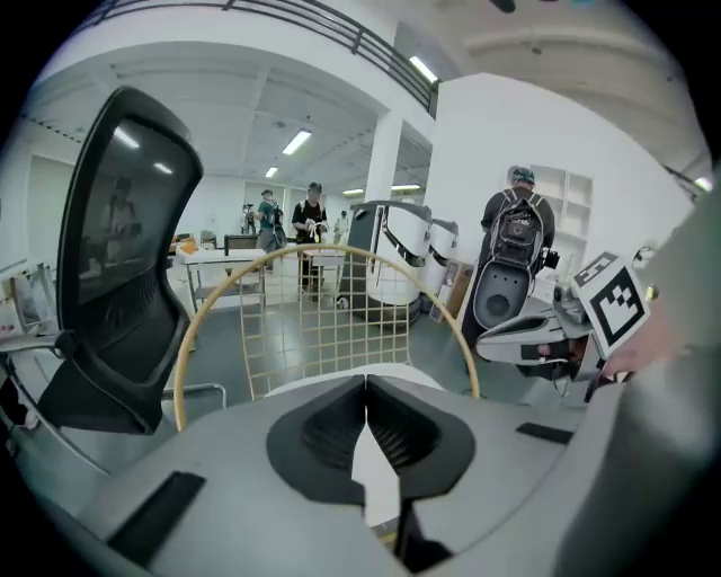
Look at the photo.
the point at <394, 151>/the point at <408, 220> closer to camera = point at <408, 220>
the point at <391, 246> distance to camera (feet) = 4.2
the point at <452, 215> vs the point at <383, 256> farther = point at <452, 215>
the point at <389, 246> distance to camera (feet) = 4.2
